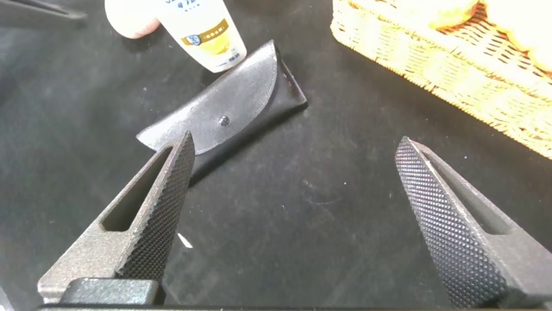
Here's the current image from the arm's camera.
The estimated depth of the case at (228, 108) from the camera is 11 inches.
The surface at (332, 264) has a depth from the camera of 10 inches.
In the real scene, the case at (228, 108) and the surface at (415, 284) are separated by 9 inches, point to point.
